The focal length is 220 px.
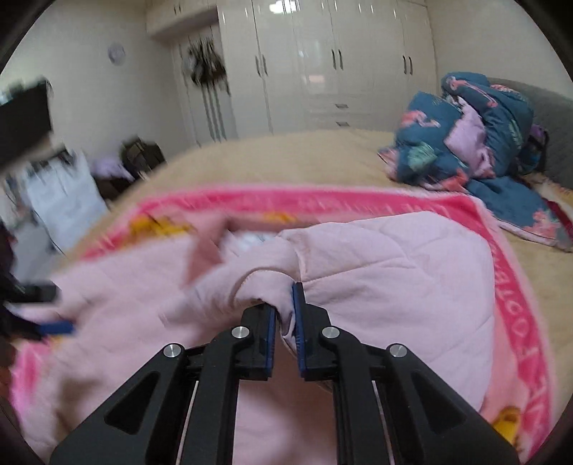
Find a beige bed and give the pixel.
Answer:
[286,157]

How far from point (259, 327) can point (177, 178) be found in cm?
100.2

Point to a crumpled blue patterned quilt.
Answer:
[480, 142]

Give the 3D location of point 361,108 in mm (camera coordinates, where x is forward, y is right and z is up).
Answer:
(2000, 842, 1371)

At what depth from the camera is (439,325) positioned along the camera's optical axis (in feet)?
0.415

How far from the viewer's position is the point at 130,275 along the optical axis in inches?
13.17

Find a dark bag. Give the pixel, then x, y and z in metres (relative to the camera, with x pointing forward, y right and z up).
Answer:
(140, 150), at (1.696, -1.416, 0.824)

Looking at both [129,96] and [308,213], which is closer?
[308,213]

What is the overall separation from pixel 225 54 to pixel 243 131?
0.985 m

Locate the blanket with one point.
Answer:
(519,286)

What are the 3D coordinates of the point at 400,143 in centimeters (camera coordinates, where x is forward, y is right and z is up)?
(72.7, 45.7, 35.9)

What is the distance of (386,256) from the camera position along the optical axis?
163 mm

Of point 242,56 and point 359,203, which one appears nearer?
point 359,203

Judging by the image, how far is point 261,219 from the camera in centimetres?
45.9

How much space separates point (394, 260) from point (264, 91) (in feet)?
8.010

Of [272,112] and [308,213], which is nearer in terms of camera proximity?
[308,213]

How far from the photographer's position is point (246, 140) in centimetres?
138.9

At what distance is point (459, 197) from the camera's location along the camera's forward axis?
449 mm

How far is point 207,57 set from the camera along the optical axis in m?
2.057

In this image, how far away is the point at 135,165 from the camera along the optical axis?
5.371 feet

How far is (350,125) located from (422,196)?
6.612 feet
